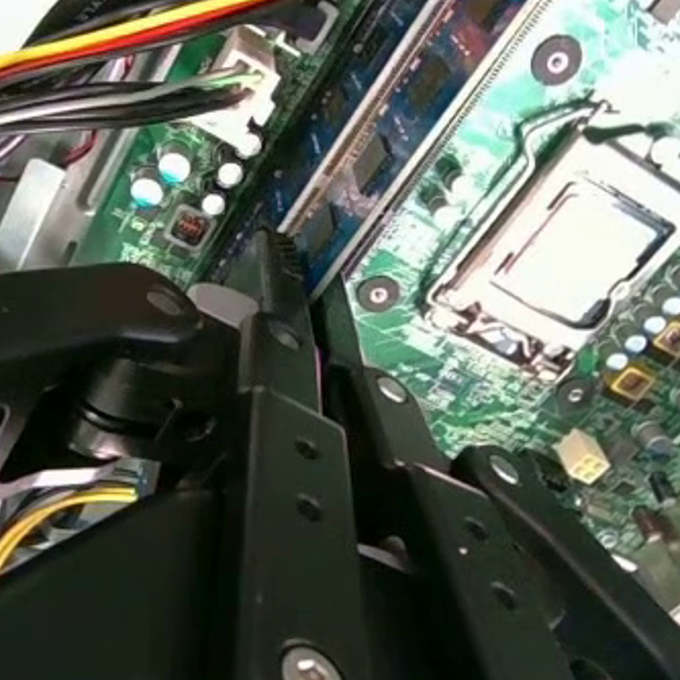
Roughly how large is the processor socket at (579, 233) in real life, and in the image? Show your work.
Physical size: about 6.4 cm
Edges: (478, 341), (647, 163)
Size in the image = sqrt((647 - 478)^2 + (341 - 163)^2) = 245 px
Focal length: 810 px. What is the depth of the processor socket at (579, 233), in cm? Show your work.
Distance from the camera = focal length * physical size / size in the image = 810 * 6.4 / 245 = 21.2 cm
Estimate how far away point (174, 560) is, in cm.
8.0
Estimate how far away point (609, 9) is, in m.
0.186
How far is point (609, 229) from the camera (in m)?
0.213
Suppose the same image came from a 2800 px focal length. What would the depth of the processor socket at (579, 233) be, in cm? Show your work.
Distance from the camera = focal length * physical size / size in the image = 2800 * 6.4 / 245 = 73.1 cm
